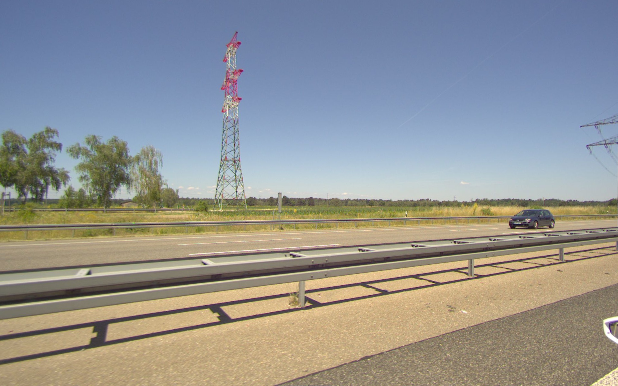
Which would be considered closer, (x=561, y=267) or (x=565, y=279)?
(x=565, y=279)

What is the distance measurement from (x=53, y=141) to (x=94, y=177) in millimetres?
6154

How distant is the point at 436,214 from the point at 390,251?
3015 cm

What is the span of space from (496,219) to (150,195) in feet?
164

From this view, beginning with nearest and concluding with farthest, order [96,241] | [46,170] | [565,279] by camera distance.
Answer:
[565,279] → [96,241] → [46,170]

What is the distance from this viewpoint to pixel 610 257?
861cm

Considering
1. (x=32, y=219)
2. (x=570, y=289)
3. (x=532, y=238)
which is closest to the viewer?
(x=570, y=289)

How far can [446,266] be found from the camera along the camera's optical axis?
23.9 feet

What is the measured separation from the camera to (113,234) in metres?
18.1

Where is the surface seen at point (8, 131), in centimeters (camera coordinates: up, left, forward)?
(652, 3201, 3354)

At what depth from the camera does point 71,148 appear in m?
39.9

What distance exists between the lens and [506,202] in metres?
50.7

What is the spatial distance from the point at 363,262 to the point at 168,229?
66.4ft

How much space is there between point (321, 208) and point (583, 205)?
52.6 metres

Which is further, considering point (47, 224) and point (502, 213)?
point (502, 213)

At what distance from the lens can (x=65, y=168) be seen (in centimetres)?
3582

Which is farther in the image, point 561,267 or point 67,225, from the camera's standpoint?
point 67,225

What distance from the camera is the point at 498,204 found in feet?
152

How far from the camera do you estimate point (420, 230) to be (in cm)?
2003

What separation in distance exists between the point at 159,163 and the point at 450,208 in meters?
46.1

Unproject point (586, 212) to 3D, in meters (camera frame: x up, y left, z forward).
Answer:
(-2.66, -44.75, 51.47)

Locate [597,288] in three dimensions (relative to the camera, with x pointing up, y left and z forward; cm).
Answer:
(-152, -485, 538)

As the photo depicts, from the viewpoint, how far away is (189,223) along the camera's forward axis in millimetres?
20696
